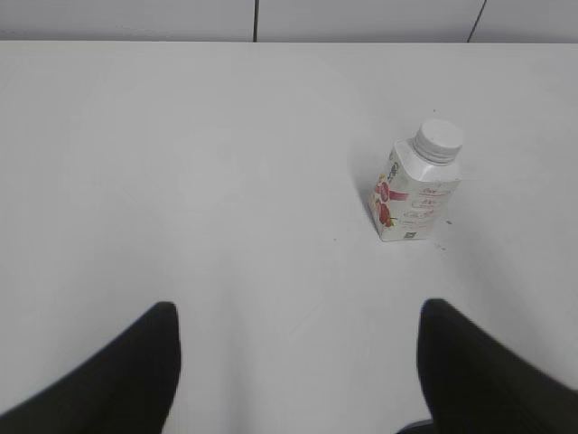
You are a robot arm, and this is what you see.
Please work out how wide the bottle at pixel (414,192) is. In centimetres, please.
6.0cm

